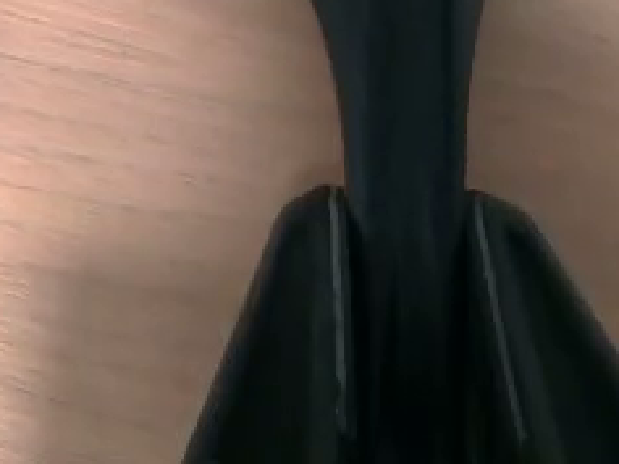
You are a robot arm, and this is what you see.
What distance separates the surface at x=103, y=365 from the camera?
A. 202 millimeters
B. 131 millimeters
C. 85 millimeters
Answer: B.
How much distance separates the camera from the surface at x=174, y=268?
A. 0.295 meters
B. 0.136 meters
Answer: B.
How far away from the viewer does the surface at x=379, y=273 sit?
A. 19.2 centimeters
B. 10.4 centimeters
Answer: B.
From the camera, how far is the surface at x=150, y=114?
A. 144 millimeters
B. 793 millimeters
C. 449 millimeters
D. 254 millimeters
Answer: A.
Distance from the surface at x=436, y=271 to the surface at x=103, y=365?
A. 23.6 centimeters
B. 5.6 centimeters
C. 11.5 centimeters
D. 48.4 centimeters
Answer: B.
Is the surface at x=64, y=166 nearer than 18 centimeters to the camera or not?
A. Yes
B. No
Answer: A.
